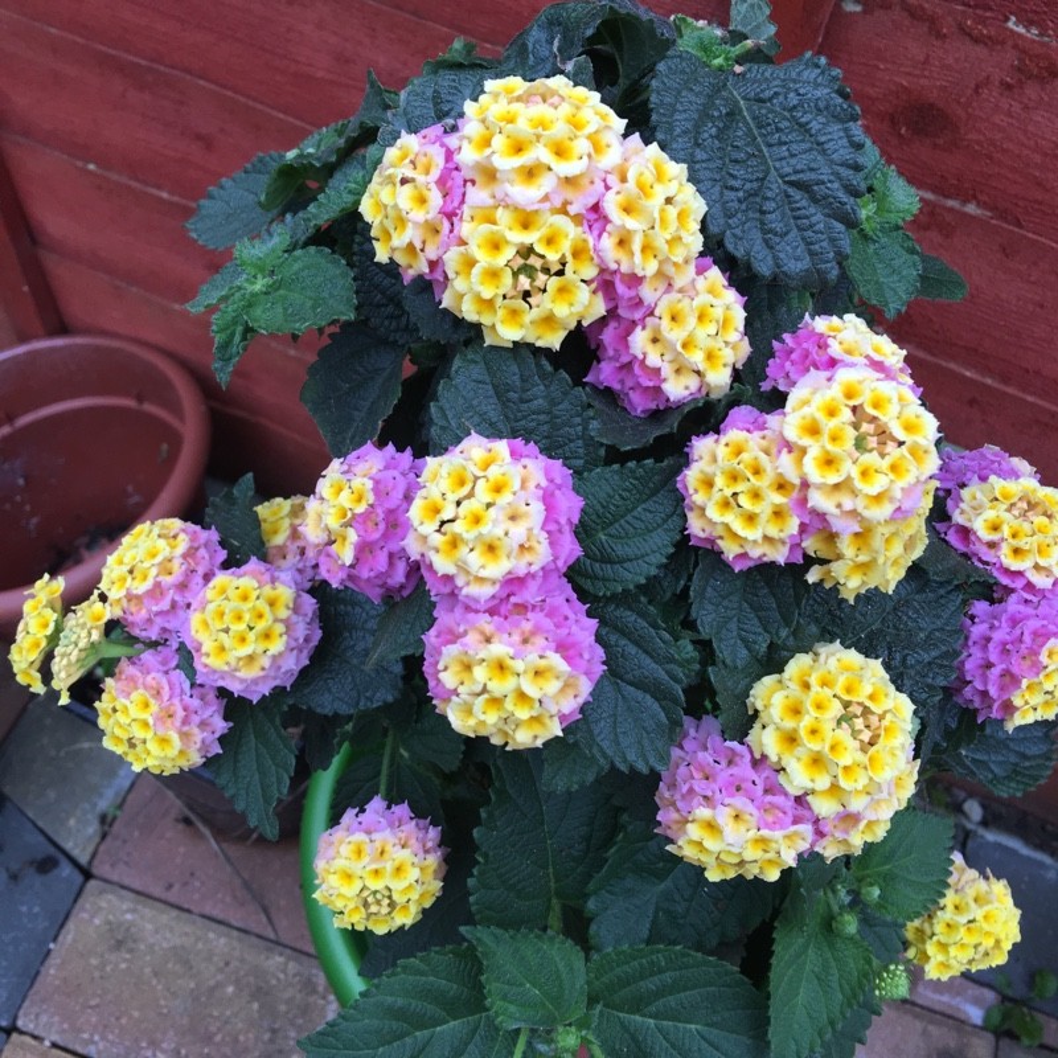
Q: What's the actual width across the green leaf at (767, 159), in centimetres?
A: Roughly 4.5 centimeters.
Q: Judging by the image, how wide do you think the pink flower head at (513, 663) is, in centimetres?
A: roughly 4.1 centimeters
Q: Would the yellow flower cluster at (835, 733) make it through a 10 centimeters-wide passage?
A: Yes.
